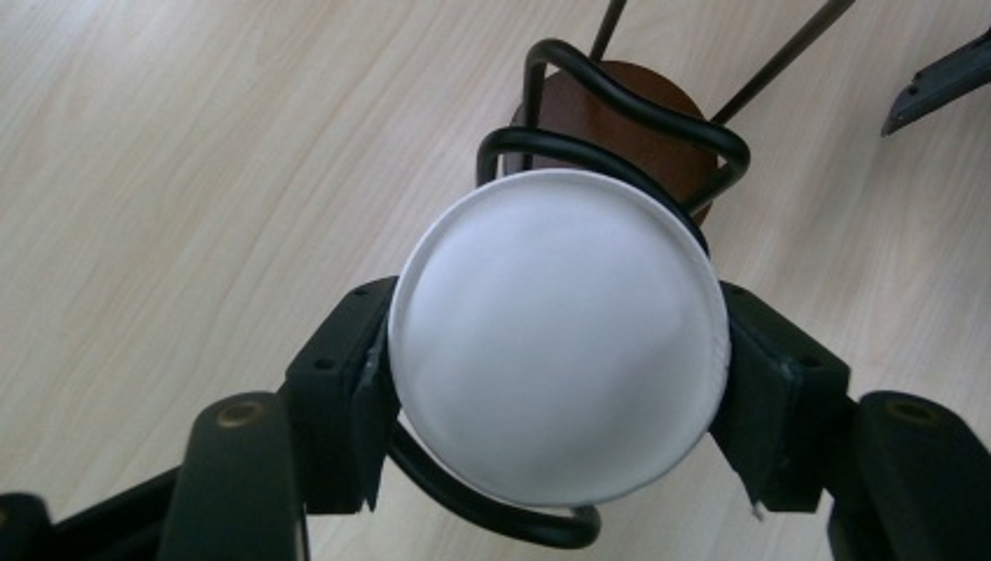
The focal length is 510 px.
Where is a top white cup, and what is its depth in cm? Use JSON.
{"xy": [559, 335], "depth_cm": 8.2}
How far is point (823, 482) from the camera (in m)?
0.072
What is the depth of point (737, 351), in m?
0.081
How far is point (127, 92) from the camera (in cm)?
25.8
